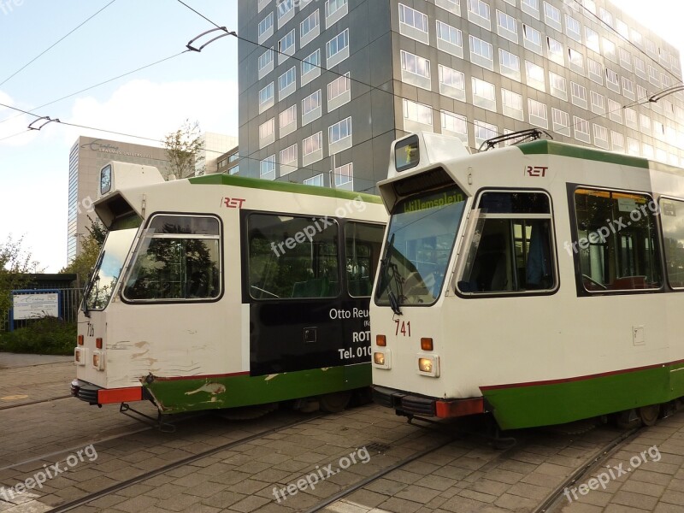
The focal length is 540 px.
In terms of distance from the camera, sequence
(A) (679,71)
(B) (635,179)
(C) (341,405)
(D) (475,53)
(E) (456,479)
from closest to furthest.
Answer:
(E) (456,479), (B) (635,179), (C) (341,405), (D) (475,53), (A) (679,71)

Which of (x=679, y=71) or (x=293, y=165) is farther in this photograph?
(x=679, y=71)

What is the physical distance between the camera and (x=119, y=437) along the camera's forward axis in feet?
22.5

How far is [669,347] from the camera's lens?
630cm

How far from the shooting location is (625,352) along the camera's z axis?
5.87m

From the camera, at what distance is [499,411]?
5.24 meters

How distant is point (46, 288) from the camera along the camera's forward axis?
65.4 ft

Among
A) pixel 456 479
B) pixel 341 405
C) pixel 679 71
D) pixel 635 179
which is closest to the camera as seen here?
pixel 456 479

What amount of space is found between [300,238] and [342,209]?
0.91 m

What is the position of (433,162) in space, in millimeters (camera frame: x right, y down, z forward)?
(979, -1006, 5746)

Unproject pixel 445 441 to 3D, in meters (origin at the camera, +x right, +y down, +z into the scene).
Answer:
(1.16, 2.07, 6.04)

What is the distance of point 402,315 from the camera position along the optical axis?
18.4 ft

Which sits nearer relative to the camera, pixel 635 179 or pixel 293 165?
pixel 635 179

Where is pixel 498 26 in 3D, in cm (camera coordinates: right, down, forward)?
(996, -1465, 3444)

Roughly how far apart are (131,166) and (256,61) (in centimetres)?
3700

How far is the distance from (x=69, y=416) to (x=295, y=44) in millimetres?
33055

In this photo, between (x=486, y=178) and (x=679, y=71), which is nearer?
(x=486, y=178)

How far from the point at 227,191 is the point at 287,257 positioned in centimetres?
121

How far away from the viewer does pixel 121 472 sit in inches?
214

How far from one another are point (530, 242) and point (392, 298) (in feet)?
4.98

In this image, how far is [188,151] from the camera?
1969cm

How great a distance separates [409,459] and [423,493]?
88 cm

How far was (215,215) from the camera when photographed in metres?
6.73
